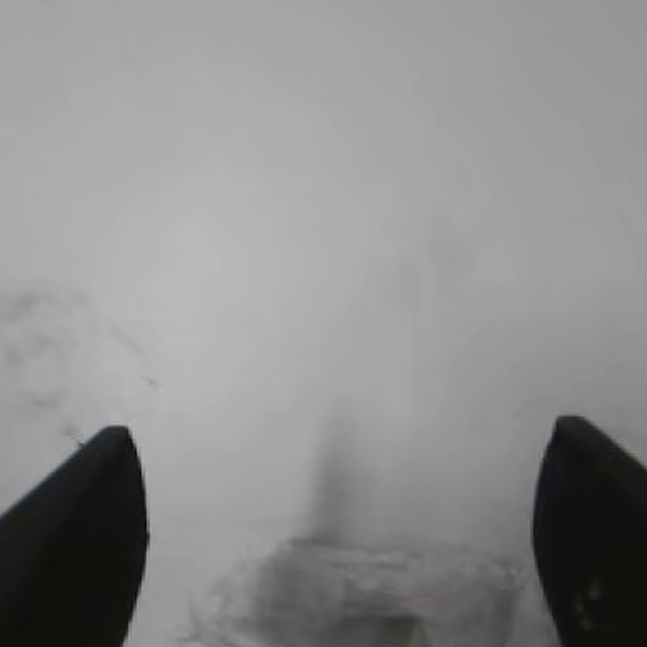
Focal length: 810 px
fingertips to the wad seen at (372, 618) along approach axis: 0.054 meters
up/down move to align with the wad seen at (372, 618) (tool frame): down by 0.077 meters
